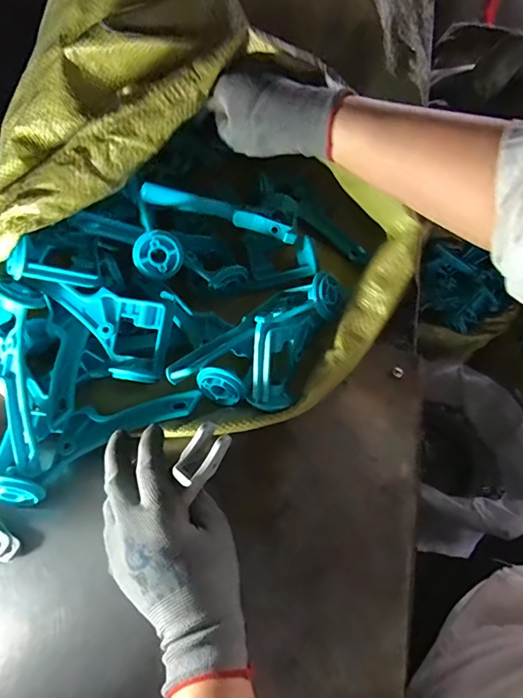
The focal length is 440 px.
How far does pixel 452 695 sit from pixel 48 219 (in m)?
0.48

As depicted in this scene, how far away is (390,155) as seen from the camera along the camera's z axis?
1.056 feet

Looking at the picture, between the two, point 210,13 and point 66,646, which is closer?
point 66,646

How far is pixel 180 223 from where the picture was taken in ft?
1.59

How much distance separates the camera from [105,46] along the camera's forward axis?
14.84 inches

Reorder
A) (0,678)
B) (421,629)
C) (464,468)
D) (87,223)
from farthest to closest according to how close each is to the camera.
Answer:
1. (464,468)
2. (421,629)
3. (87,223)
4. (0,678)

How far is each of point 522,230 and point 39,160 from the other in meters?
0.40

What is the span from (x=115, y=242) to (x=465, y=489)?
2.231 feet

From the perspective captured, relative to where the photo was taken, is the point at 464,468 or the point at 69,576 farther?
the point at 464,468

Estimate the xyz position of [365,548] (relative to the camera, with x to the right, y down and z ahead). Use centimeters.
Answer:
(8.3, 16.0, 35.0)

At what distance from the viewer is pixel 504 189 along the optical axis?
277 millimetres

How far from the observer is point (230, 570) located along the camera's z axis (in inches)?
11.94

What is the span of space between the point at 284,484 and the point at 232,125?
0.31 metres

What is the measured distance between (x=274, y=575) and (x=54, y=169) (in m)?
0.37

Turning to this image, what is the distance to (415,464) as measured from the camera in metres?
0.39

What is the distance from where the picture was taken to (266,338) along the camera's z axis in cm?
36.3

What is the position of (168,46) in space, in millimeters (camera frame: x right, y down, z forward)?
(-82, -267, 385)

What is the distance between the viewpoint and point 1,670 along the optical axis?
30.0 centimetres

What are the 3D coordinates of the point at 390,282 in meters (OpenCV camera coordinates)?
(0.113, -0.058, 0.381)

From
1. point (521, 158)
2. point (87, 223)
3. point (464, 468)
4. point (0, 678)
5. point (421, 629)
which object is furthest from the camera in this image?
point (464, 468)

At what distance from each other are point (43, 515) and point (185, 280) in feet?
0.85

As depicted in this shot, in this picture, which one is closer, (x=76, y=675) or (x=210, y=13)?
(x=76, y=675)

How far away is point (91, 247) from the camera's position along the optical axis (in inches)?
16.48
